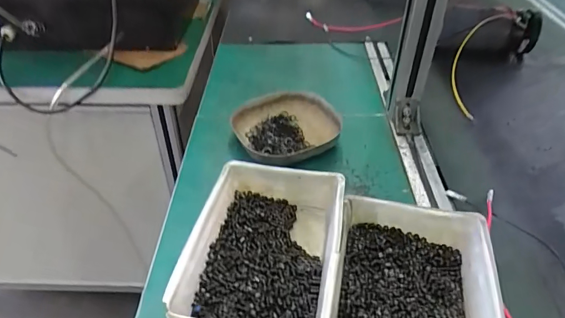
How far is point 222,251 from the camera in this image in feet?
1.327

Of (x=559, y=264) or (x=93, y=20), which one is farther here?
(x=93, y=20)

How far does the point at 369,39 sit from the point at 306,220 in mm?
480

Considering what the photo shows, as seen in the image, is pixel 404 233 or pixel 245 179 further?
pixel 245 179

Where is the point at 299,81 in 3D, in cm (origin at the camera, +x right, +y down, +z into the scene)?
(3.3, -15.2, 80.2)

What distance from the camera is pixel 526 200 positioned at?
484 millimetres

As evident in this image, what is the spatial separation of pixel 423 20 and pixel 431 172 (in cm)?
18.9

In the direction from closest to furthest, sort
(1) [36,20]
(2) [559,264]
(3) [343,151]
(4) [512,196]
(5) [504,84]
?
(2) [559,264]
(4) [512,196]
(3) [343,151]
(5) [504,84]
(1) [36,20]

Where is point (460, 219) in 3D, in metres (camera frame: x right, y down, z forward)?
(0.177, 0.060, 0.398)

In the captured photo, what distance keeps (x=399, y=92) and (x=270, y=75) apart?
0.850 ft

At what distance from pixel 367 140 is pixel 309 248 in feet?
0.682

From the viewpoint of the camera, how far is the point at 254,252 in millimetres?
412

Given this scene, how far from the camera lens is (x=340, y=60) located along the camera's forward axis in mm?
782

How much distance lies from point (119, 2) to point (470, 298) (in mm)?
705

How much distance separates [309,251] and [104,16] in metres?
0.548

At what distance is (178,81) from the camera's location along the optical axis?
28.04 inches

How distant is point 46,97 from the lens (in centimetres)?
65.8

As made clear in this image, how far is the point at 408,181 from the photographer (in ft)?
1.660

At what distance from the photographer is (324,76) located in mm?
788

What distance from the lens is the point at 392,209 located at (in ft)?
1.351

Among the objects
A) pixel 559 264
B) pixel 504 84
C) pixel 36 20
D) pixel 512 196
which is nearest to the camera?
pixel 559 264

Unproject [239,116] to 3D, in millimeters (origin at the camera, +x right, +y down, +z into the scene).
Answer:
(-63, -62, 598)

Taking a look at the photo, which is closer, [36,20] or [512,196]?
[512,196]
